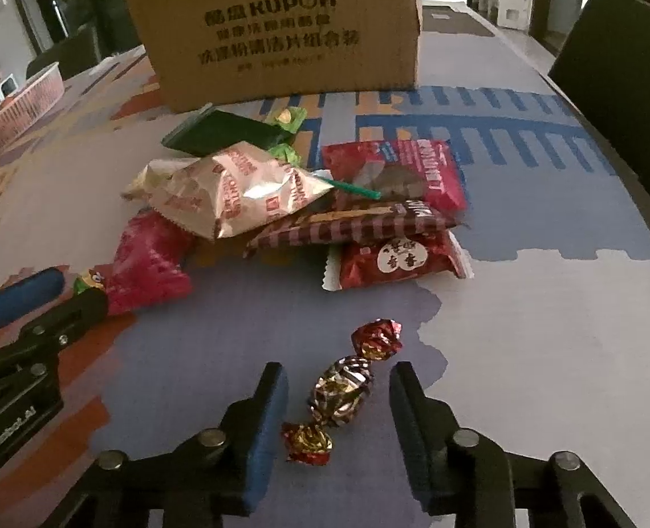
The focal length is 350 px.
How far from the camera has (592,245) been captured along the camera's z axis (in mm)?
155

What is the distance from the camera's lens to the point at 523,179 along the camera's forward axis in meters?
0.190

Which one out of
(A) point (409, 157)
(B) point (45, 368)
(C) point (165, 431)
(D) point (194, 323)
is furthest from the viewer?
(A) point (409, 157)

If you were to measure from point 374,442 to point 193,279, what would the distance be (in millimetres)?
120

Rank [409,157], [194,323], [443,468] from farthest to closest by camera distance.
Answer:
[409,157] > [194,323] > [443,468]

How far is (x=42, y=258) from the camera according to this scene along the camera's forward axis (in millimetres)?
213

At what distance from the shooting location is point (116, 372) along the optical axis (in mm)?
149

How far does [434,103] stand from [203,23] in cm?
19.8

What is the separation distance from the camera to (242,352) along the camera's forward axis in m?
0.148

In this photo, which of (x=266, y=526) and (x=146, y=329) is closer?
(x=266, y=526)

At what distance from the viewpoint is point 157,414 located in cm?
13.4

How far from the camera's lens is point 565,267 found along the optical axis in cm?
15.0

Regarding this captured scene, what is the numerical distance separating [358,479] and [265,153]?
146 millimetres

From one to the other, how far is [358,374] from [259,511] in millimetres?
66

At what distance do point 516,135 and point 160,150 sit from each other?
11.16 inches

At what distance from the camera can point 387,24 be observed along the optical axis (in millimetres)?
216

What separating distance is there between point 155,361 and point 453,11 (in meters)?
0.642

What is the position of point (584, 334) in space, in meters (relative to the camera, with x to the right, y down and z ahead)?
(0.119, 0.032, 0.128)

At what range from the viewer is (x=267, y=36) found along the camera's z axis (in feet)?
0.765

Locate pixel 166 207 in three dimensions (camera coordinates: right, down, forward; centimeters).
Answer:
(-7.3, -2.6, 14.9)

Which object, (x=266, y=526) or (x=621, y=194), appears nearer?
(x=266, y=526)

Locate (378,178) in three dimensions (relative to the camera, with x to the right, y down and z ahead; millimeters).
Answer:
(28, -45, 180)
